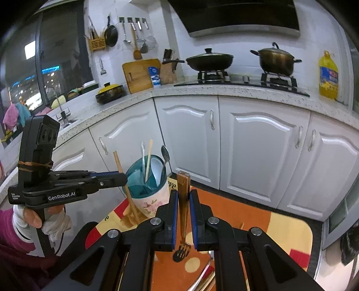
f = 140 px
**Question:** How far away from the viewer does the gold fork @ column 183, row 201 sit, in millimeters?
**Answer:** 114 millimeters or so.

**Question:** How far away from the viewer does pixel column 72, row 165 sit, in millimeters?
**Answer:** 536 millimeters or so.

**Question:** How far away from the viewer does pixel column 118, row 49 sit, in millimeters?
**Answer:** 790 millimeters or so.

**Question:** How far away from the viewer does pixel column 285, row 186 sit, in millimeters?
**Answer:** 608 millimeters or so.

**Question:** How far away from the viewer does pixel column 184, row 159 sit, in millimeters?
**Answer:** 1020 millimeters or so.

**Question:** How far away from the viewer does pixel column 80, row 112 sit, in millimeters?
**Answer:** 893 millimeters or so.

